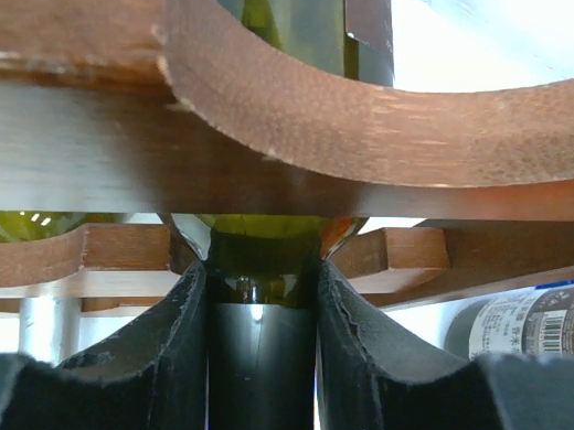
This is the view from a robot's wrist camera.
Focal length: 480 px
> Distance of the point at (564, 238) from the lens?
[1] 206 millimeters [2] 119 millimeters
2
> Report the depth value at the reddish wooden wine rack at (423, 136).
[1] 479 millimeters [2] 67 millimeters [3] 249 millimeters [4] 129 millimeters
2
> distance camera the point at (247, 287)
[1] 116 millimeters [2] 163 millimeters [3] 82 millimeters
1
